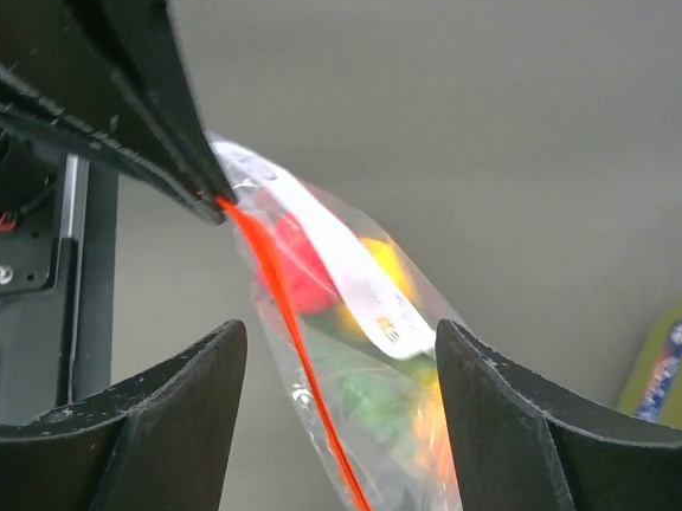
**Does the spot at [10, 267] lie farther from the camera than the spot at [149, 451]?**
Yes

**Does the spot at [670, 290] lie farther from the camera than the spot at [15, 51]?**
Yes

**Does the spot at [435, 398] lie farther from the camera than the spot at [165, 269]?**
No

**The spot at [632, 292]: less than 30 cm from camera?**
No

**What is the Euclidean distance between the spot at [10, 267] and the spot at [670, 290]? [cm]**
~56.2 cm

